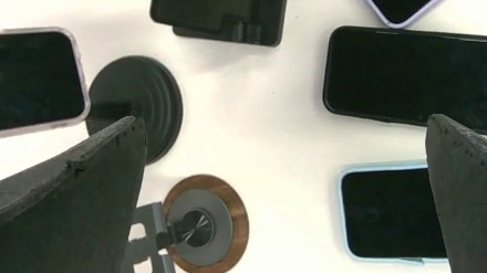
Query: keeping the gripper still, which horizontal direction in the frame should the phone stand located at [216, 7] go to line up with it?
Result: Right.
Query: Pretend the robot grabs the phone stand located at [216, 7] and brings it to the black phone located at [392, 231]. Does the gripper carry it left or right in the frame?
Result: Right.
Query: From the black phone located at [392, 231], which vertical direction in the image leads to the phone stand located at [216, 7]? Say up or down.
Result: Up.
